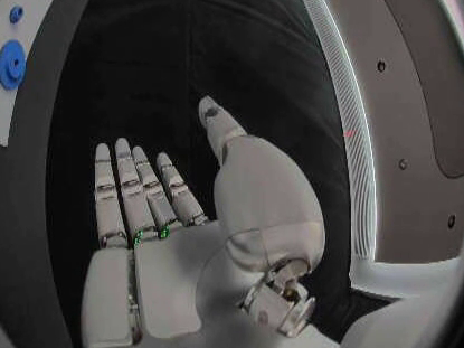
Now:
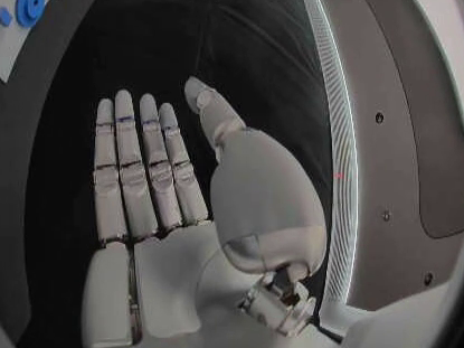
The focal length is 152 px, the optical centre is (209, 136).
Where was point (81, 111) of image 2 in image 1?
[85, 142]
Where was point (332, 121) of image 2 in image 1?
[334, 80]
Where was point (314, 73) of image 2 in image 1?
[308, 36]
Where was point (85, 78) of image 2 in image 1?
[83, 110]
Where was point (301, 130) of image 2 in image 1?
[304, 97]
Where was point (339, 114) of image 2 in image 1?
[340, 71]
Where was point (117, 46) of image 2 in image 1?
[107, 69]
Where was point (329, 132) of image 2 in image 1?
[333, 92]
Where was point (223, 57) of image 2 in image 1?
[213, 47]
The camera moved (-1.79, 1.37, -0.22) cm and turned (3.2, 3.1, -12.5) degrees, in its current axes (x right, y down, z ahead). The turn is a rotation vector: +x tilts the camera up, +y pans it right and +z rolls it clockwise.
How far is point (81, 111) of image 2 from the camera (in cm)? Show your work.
In image 1: (85, 142)
Lens distortion: too large to triangulate
Depth ~ 44.6 cm
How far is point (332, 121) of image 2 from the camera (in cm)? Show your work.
In image 1: (334, 80)
Lens distortion: too large to triangulate
Depth ~ 105.4 cm
